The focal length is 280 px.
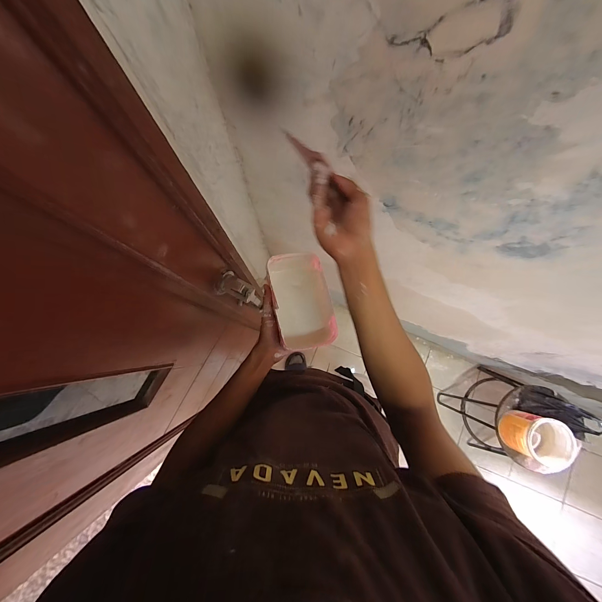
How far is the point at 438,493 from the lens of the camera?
0.259m

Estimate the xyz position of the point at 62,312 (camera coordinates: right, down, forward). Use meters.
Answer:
(-0.294, 0.014, 0.344)

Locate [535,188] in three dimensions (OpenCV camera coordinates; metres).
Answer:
(0.322, -0.154, 0.385)

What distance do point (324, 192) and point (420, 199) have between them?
0.720 ft

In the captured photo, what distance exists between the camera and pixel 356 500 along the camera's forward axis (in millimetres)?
244

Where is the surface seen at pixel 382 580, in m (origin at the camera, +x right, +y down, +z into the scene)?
(0.052, 0.178, 0.179)

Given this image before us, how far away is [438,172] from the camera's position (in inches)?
16.74

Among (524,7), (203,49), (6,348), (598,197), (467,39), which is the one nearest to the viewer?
(524,7)

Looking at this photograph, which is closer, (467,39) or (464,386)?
(467,39)

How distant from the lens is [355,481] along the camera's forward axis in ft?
0.892

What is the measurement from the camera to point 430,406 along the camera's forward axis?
1.274 ft

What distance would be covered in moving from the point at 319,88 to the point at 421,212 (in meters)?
0.284

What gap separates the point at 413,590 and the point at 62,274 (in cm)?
42.8

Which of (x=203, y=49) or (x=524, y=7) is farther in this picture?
(x=203, y=49)

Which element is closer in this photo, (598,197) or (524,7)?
(524,7)

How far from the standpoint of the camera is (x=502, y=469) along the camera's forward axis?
1.486 m

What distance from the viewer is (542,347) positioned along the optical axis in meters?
0.958

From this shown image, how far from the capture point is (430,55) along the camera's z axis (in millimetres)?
288

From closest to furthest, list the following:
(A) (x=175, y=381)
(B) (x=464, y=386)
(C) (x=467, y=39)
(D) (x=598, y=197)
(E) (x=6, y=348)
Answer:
(C) (x=467, y=39) < (E) (x=6, y=348) < (D) (x=598, y=197) < (A) (x=175, y=381) < (B) (x=464, y=386)

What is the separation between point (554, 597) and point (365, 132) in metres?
0.502

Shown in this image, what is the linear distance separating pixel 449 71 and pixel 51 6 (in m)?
0.336

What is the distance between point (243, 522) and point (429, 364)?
1529 mm

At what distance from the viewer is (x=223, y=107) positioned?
49.7cm
